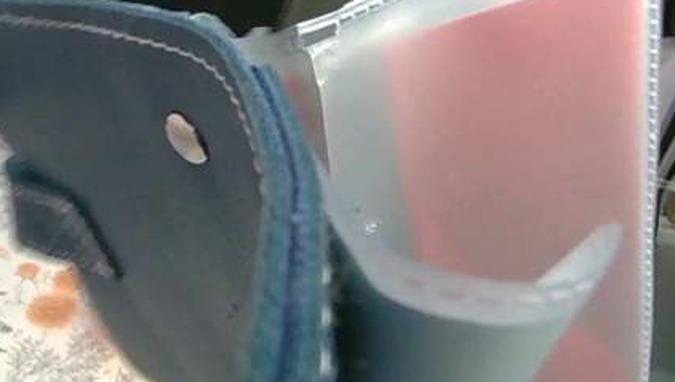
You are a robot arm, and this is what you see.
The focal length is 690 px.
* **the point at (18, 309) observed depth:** 593 mm.
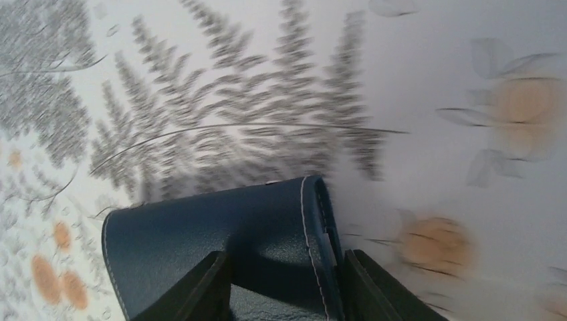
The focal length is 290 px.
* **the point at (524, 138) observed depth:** 69 mm.
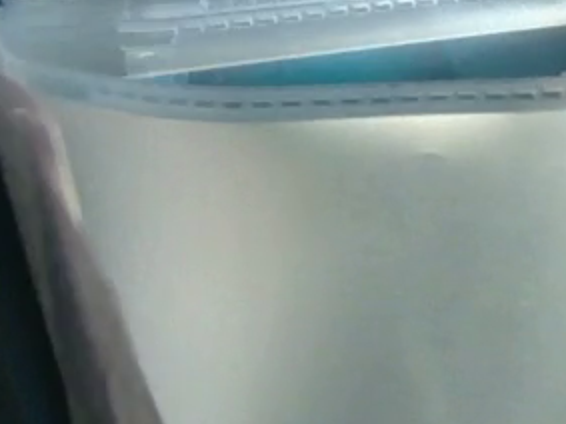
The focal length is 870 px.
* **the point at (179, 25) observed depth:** 75 mm.
